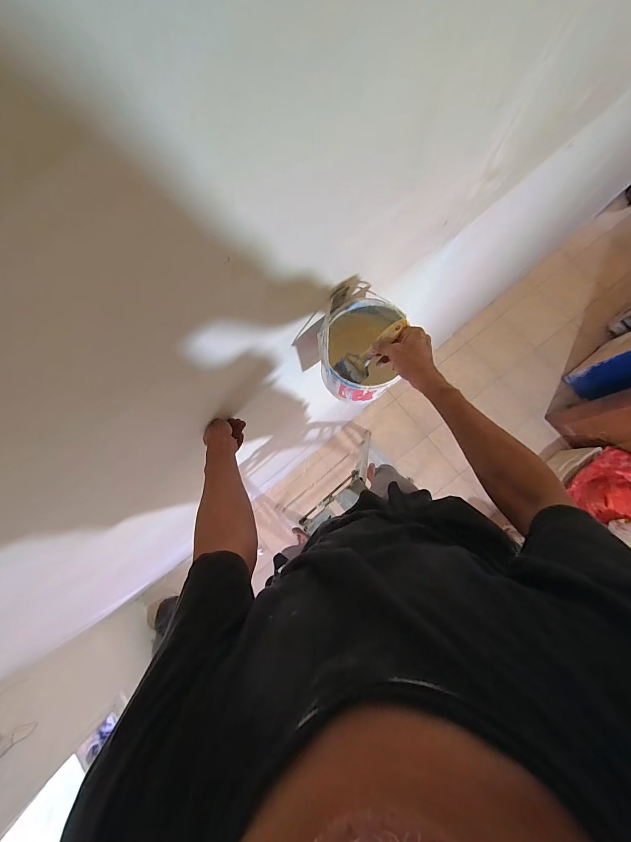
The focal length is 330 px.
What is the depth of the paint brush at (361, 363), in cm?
63.0
